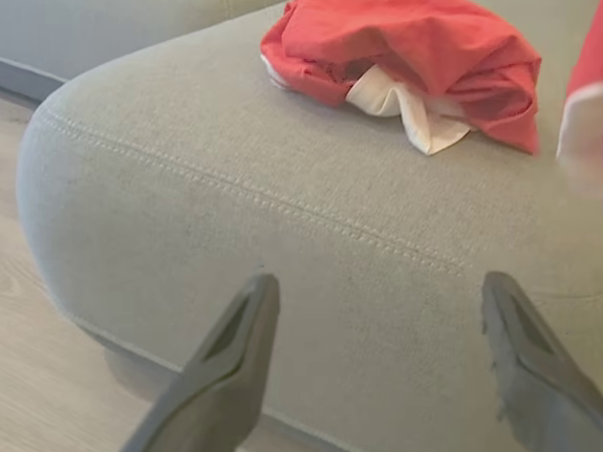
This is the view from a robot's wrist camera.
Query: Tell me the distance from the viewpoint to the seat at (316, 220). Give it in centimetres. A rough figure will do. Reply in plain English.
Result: Its depth is about 38 centimetres.
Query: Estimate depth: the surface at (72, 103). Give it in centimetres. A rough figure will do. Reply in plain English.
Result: The camera is 49 centimetres from the surface at (72, 103).
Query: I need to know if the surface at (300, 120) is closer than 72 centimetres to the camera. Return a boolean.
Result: true
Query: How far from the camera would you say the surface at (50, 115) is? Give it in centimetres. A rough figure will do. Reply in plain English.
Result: The surface at (50, 115) sits about 49 centimetres away.
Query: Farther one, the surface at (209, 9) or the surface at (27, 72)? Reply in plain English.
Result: The farther one is the surface at (27, 72).
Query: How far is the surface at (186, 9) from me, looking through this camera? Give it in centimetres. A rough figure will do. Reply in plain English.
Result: It's 85 centimetres away.
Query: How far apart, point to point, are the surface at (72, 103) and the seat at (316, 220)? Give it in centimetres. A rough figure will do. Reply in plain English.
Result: ~26 centimetres
